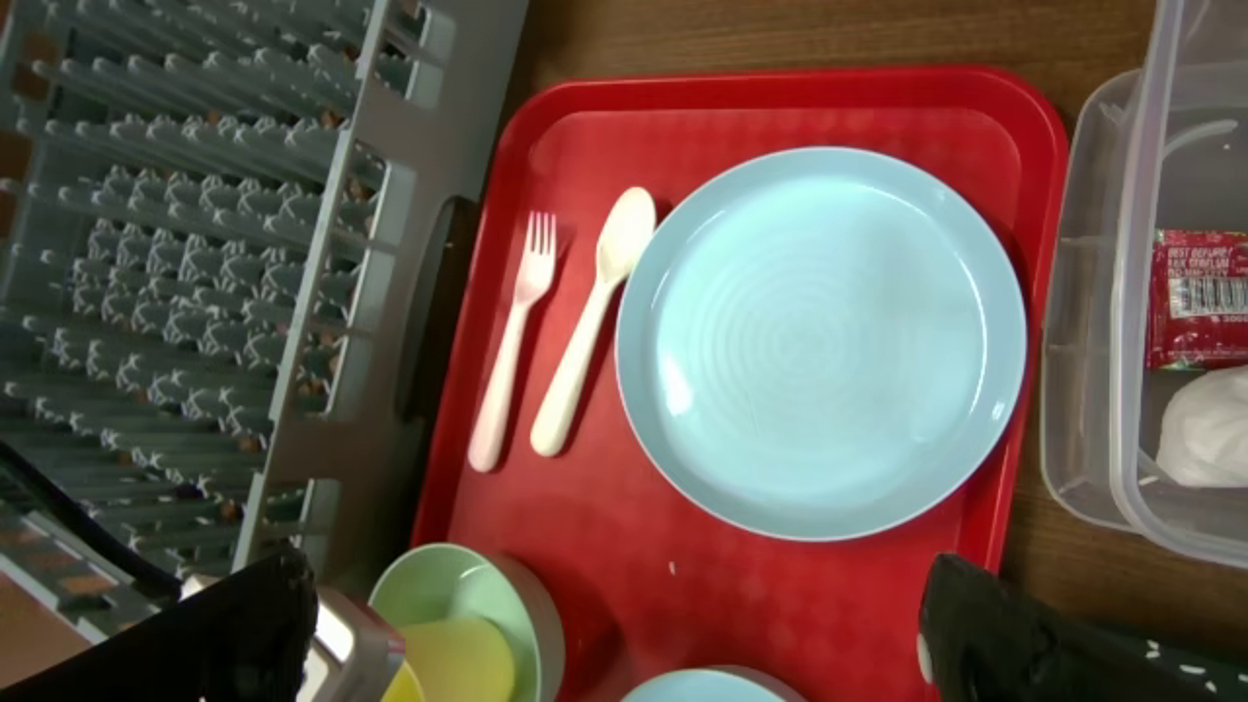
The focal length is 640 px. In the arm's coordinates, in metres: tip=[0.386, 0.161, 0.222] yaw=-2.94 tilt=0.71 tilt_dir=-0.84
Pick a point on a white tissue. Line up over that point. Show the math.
White tissue: at (1202, 455)
Where the gripper would land: (811, 498)
Gap right in the image ≈ 0.137 m
Gap up in the image ≈ 0.020 m
Image right, in the arm's axes = (cos(yaw), sin(yaw)) = (cos(-2.94), sin(-2.94)) = (-0.980, -0.200)
Image up, in the arm's axes = (-sin(yaw), cos(yaw)) = (0.200, -0.980)
Move = gap right · image right + gap up · image up = 0.137 · (-0.980, -0.200) + 0.020 · (0.200, -0.980) = (-0.130, -0.047) m
Target = tip + move = (0.386, 0.161) + (-0.130, -0.047) = (0.256, 0.114) m
Length of the move = √((-0.130)² + (-0.047)²) = 0.138 m
Lined up already (within 0.02 m)? 0.138 ≥ 0.02, so no
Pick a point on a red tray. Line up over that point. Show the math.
Red tray: at (683, 593)
Where the gripper would land: (811, 498)
Gap right in the image ≈ -0.066 m
Gap up in the image ≈ -0.050 m
Image right, in the arm's axes = (cos(yaw), sin(yaw)) = (cos(-2.94), sin(-2.94)) = (-0.980, -0.200)
Image up, in the arm's axes = (-sin(yaw), cos(yaw)) = (0.200, -0.980)
Move = gap right · image right + gap up · image up = -0.066 · (-0.980, -0.200) + (-0.050) · (0.200, -0.980) = (0.055, 0.062) m
Target = tip + move = (0.386, 0.161) + (0.055, 0.062) = (0.441, 0.223) m
Length of the move = √(0.055² + 0.062²) = 0.083 m
Lined up already (within 0.02 m)? 0.083 ≥ 0.02, so no
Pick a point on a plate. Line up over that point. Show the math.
Plate: at (821, 332)
Where the gripper would land: (811, 498)
Gap right in the image ≈ 0.009 m
Gap up in the image ≈ 0.078 m
Image right, in the arm's axes = (cos(yaw), sin(yaw)) = (cos(-2.94), sin(-2.94)) = (-0.980, -0.200)
Image up, in the arm's axes = (-sin(yaw), cos(yaw)) = (0.200, -0.980)
Move = gap right · image right + gap up · image up = 0.009 · (-0.980, -0.200) + 0.078 · (0.200, -0.980) = (0.007, -0.078) m
Target = tip + move = (0.386, 0.161) + (0.007, -0.078) = (0.393, 0.083) m
Length of the move = √(0.007² + (-0.078)²) = 0.078 m
Lined up already (within 0.02 m)? 0.078 ≥ 0.02, so no
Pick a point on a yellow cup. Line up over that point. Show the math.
Yellow cup: at (457, 669)
Where the gripper would land: (811, 498)
Gap right in the image ≈ -0.154 m
Gap up in the image ≈ -0.079 m
Image right, in the arm's axes = (cos(yaw), sin(yaw)) = (cos(-2.94), sin(-2.94)) = (-0.980, -0.200)
Image up, in the arm's axes = (-sin(yaw), cos(yaw)) = (0.200, -0.980)
Move = gap right · image right + gap up · image up = -0.154 · (-0.980, -0.200) + (-0.079) · (0.200, -0.980) = (0.135, 0.108) m
Target = tip + move = (0.386, 0.161) + (0.135, 0.108) = (0.521, 0.269) m
Length of the move = √(0.135² + 0.108²) = 0.173 m
Lined up already (within 0.02 m)? 0.173 ≥ 0.02, so no
